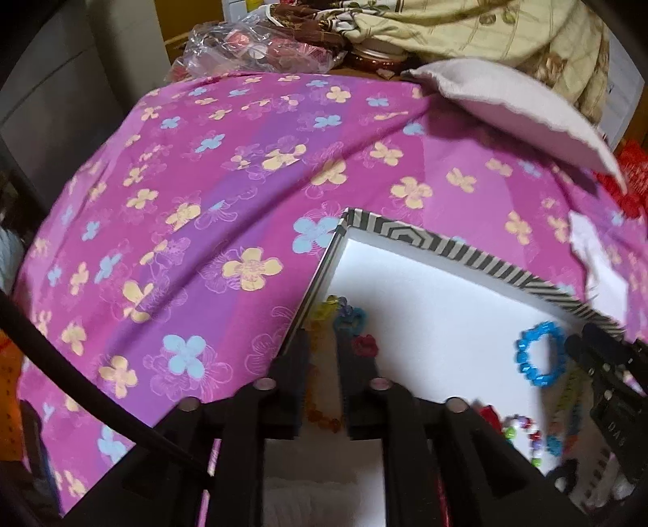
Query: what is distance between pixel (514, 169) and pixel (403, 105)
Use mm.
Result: 188 mm.
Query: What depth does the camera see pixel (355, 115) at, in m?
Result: 0.287 m.
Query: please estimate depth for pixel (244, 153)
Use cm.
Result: 25.3 cm.
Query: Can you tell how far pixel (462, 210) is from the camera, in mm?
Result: 211 mm.
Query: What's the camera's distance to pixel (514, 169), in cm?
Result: 25.1 cm.
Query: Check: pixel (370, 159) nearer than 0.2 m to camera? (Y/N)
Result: N.
